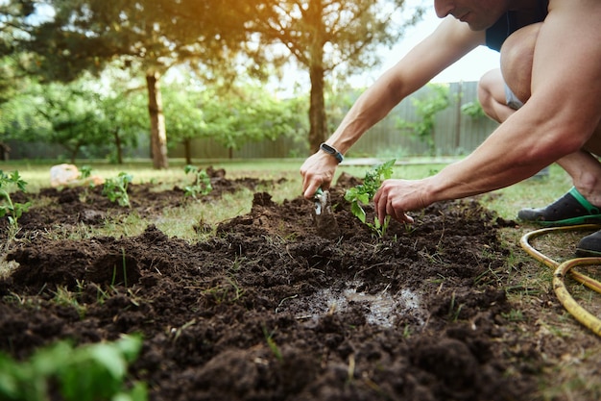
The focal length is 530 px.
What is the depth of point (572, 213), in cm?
191.1
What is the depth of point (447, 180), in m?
1.462
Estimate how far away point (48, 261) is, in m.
1.430
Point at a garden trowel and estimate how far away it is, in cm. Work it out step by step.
Pixel: (324, 215)
Edge pixels: (319, 188), (330, 238)
Size in pixels = sqrt((330 - 319)^2 + (238 - 188)^2) = 51 px
True size: about 17.0 cm
Distance = focal length * true size / size in pixels = 530 * 17.0 / 51 = 176.7 cm
